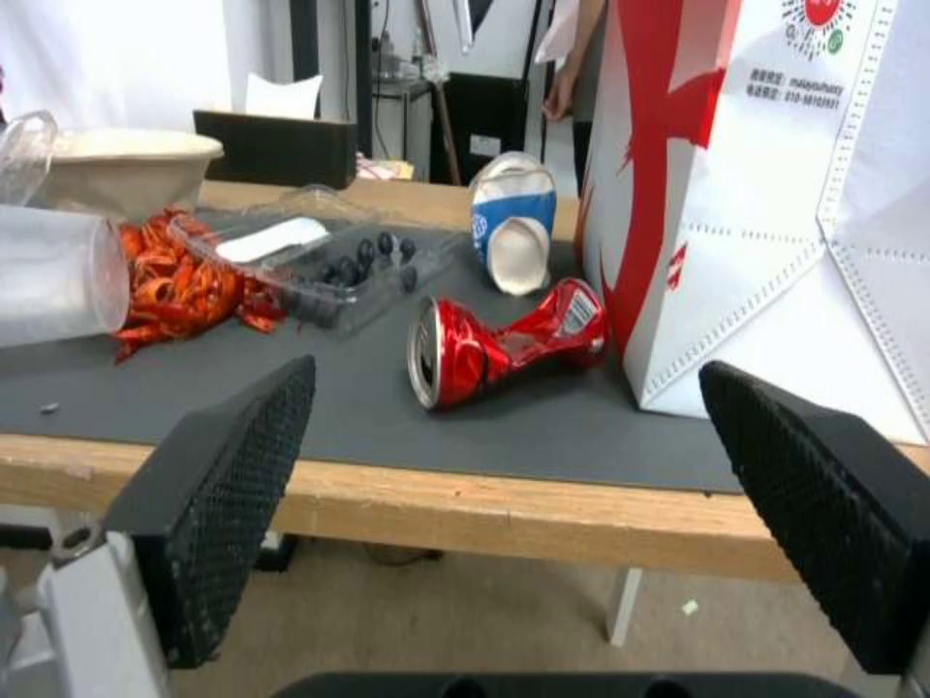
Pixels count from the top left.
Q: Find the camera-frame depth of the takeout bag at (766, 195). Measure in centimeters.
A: 26.1 cm.
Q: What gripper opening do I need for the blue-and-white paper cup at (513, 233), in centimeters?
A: 8.7 cm.
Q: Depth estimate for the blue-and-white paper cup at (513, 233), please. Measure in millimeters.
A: 453 mm.
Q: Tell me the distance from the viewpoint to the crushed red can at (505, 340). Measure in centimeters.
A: 32.2 cm.
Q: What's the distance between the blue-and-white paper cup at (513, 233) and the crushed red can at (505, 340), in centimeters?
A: 15.5 cm.
